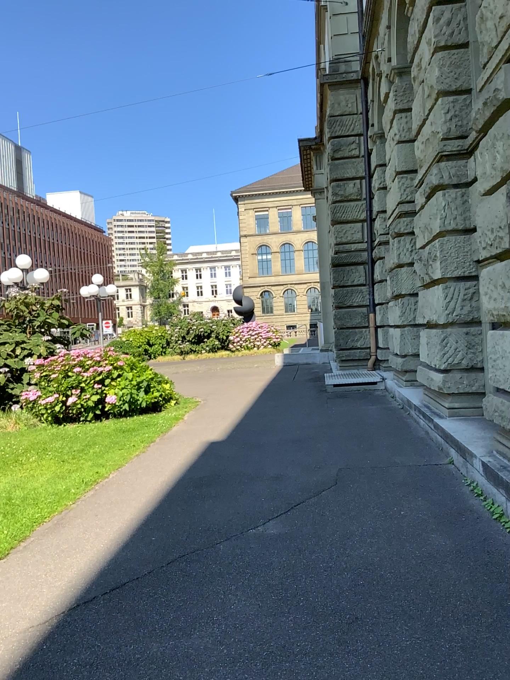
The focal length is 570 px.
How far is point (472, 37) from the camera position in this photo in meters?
4.74

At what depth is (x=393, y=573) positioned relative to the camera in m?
3.23

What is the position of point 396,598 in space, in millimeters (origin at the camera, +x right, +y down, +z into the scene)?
(740, 1382, 2957)

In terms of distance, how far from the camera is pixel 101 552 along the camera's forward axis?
3.84 metres

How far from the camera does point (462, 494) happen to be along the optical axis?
446 cm

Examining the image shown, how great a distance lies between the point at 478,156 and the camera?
14.8ft

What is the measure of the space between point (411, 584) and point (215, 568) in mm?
1162

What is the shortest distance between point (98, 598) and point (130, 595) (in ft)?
0.59

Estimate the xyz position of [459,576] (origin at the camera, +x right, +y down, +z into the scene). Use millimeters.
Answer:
(1140, 1352, 3143)

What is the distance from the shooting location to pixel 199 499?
480 centimetres

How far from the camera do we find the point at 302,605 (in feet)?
9.67

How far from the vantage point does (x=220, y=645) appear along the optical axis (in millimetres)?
2641

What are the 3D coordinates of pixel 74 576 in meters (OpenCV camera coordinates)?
(-1.11, 1.50, 3.50)

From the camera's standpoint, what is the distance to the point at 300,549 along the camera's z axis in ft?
12.0
